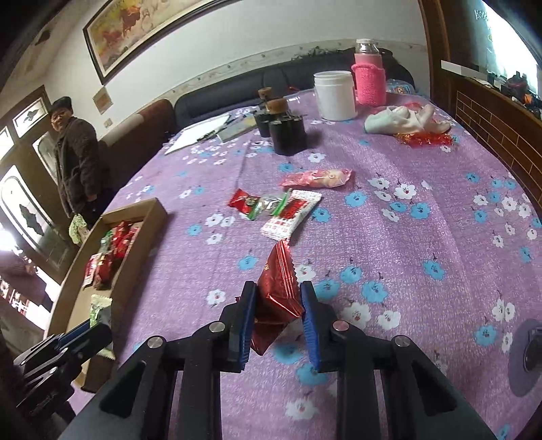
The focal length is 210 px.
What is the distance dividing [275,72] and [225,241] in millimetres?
1389

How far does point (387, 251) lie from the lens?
16.8 cm

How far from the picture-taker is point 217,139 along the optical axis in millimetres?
476

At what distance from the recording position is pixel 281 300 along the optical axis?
10.2cm

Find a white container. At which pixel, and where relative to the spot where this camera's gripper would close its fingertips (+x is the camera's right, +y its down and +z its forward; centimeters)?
(333, 96), offset (11.1, -30.4, 20.7)

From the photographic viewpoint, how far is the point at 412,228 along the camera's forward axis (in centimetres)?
17.6

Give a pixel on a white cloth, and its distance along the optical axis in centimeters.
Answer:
[403,120], 25.1 centimeters

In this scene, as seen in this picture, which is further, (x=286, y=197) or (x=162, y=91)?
(x=162, y=91)

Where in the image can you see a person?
(76, 156)

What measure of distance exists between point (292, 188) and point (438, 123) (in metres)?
0.29

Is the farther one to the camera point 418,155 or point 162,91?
point 162,91

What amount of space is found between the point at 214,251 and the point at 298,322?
0.12 metres

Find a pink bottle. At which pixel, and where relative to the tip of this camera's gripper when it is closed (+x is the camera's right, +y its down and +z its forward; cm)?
[369, 78], offset (21.0, -38.9, 21.4)

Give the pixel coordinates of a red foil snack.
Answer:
(277, 291)

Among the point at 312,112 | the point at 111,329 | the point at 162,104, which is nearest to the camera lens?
the point at 111,329

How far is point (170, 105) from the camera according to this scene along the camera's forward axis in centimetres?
145.2

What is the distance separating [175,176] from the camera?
0.39 m

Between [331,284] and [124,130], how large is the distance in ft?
5.37

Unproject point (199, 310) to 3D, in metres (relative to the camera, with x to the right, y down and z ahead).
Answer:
(-0.074, 0.075, 0.180)

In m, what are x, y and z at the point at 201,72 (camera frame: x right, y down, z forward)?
(-0.624, -1.329, 1.267)

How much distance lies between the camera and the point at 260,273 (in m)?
0.19

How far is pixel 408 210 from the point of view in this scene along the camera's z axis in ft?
0.63
